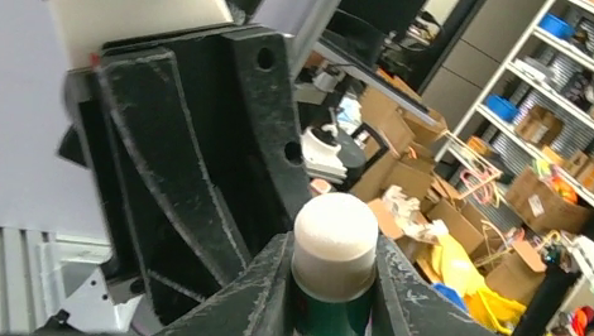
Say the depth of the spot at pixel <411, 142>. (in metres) ~3.307 metres.
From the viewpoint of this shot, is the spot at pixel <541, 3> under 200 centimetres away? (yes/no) No.
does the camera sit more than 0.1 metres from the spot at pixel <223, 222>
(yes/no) Yes.
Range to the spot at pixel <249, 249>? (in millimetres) ~203 millimetres.
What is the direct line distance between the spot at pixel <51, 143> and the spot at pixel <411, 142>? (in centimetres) ~274.4 centimetres.
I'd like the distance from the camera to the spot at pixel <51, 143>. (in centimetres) ~77.3 centimetres.
